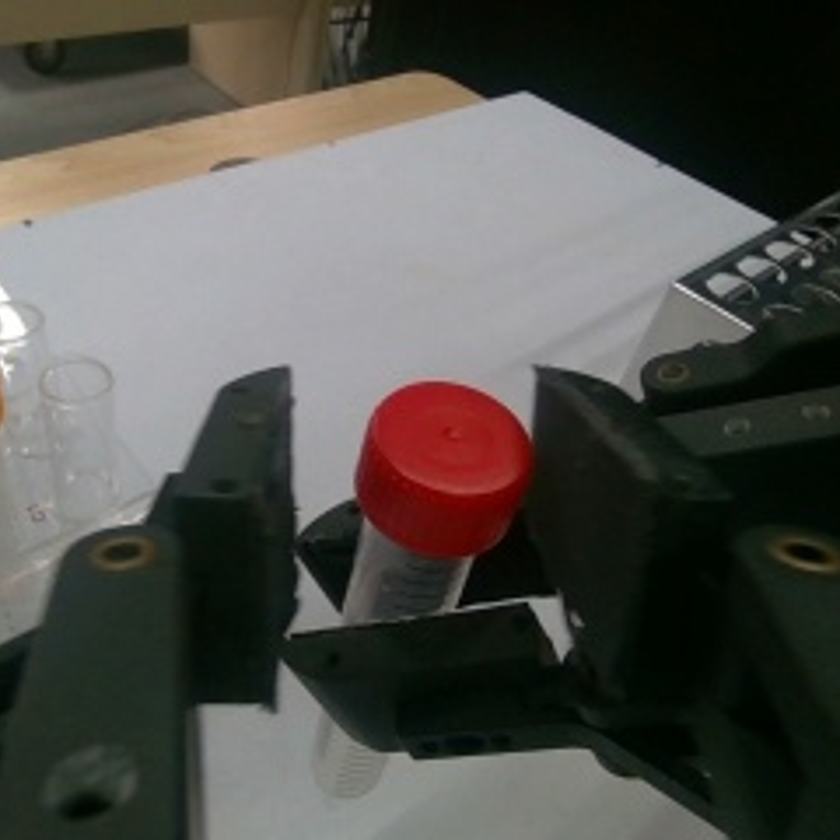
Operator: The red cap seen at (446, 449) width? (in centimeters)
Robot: about 1.8 centimeters
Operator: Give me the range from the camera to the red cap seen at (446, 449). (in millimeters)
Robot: about 84 millimeters
